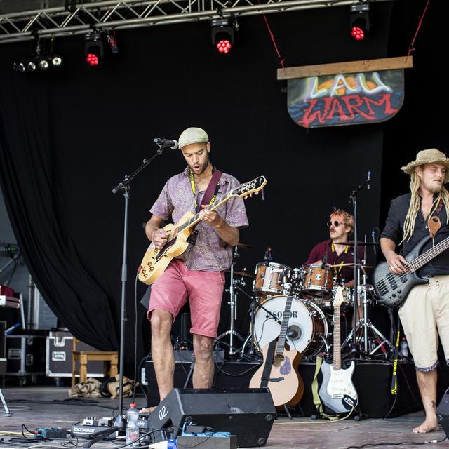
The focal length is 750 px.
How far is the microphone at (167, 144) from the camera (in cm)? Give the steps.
Opposite edges: (153, 141), (178, 144)
True size parallel to the image plane ≈ 15.3 cm
Apparent size = √((178 − 153)² + (144 − 141)²) = 25 px
Depth = focal length × true size / apparent size = 750 × 15.3 / 25 = 459.0 cm
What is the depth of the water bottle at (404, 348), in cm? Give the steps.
Opposite edges: (402, 337), (405, 357)
True size parallel to the image plane ≈ 18.8 cm
Apparent size = √((405 − 402)² + (357 − 337)²) = 20 px
Depth = focal length × true size / apparent size = 750 × 18.8 / 20 = 705.0 cm
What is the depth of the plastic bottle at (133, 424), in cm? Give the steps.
Opposite edges: (132, 403), (132, 446)
True size parallel to the image plane ≈ 20.6 cm
Apparent size = 446 − 403 = 43 px
Depth = focal length × true size / apparent size = 750 × 20.6 / 43 = 359.3 cm
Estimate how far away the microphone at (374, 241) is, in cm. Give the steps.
Opposite edges: (376, 227), (375, 255)
True size parallel to the image plane ≈ 27.0 cm
Apparent size = √((376 − 375)² + (255 − 227)²) = 28 px
Depth = focal length × true size / apparent size = 750 × 27.0 / 28 = 723.2 cm
